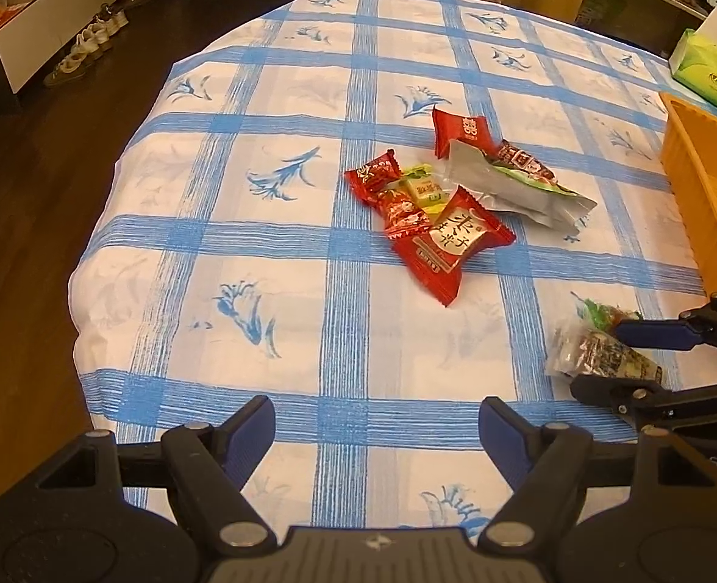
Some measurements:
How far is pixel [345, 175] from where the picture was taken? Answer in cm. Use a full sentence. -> Pixel [345, 175] lies at roughly 32.9 centimetres from the camera.
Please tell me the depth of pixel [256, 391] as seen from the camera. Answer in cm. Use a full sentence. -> Pixel [256, 391] sits 24.2 centimetres from the camera.
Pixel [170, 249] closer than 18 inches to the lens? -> Yes.
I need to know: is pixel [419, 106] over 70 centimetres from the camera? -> No.
